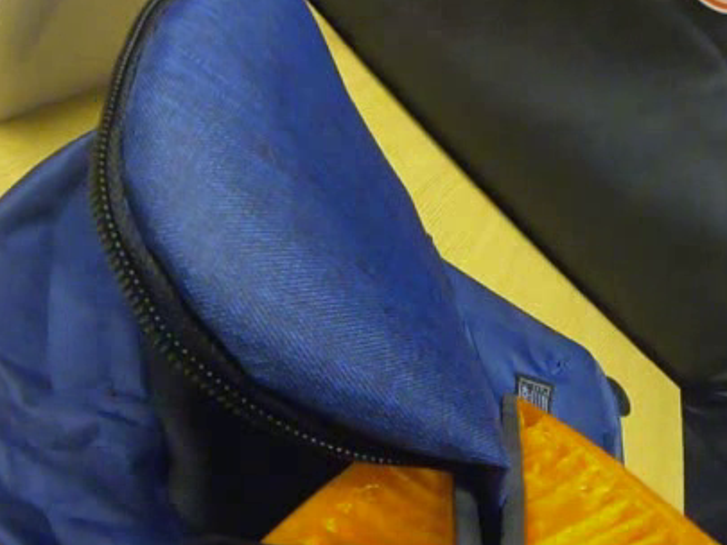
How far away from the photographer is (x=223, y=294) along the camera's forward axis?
10.0 centimetres

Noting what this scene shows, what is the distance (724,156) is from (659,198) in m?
0.089

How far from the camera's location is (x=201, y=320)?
98 mm

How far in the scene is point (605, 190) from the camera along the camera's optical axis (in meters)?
0.579

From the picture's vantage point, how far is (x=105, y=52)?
30.7 centimetres

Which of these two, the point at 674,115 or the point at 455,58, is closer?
the point at 674,115

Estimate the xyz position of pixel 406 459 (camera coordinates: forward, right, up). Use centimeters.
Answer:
(11.1, 0.7, -4.3)

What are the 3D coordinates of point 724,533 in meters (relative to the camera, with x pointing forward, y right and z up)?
(0.649, 0.482, -0.480)

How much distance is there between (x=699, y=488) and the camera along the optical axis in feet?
2.339

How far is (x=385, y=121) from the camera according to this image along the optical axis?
1.976 feet

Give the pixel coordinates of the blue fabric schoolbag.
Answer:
(210,253)

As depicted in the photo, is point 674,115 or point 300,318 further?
point 674,115

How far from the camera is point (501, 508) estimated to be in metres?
0.098

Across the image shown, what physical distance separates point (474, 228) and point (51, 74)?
446mm

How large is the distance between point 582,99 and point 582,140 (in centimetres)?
5.2

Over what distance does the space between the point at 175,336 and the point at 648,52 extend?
0.545 m

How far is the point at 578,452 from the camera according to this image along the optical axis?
11.2 centimetres

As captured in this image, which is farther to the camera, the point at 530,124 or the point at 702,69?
the point at 530,124
